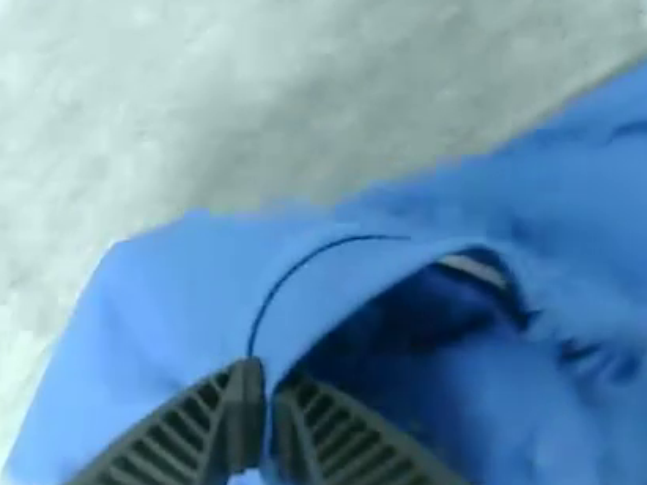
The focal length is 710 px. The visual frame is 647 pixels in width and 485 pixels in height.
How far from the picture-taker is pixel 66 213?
27.6 cm

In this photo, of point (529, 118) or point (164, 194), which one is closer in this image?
point (529, 118)

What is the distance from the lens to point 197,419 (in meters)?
0.12

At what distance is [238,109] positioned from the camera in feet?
0.87

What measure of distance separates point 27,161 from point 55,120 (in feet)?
0.07

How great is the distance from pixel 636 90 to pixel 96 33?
0.20 meters

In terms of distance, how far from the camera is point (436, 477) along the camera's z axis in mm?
98

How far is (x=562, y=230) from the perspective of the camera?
22.0 centimetres

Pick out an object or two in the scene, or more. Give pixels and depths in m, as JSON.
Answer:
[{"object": "blue shirt", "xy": [562, 240], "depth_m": 0.219}]

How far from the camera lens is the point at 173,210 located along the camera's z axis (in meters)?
0.27

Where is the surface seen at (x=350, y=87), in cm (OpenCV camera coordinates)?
(1.0, -5.6, 25.7)

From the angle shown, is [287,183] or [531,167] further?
[287,183]

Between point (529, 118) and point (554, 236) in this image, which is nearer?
point (554, 236)

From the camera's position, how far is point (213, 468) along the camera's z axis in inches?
4.23

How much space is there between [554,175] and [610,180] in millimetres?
16

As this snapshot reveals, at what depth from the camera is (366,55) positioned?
0.26 metres

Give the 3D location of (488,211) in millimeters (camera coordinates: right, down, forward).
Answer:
(51, -9, 222)

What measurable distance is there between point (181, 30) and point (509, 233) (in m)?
0.14
